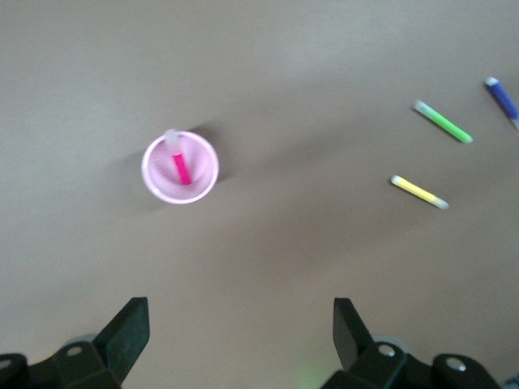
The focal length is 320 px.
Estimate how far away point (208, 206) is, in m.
0.51
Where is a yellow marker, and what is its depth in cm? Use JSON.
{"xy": [397, 180], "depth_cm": 56.3}
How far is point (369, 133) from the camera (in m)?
0.54
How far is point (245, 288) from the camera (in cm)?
55.7
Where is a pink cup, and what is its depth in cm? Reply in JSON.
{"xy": [170, 194], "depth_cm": 41.4}
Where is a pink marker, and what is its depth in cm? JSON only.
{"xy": [172, 135], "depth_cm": 36.9}
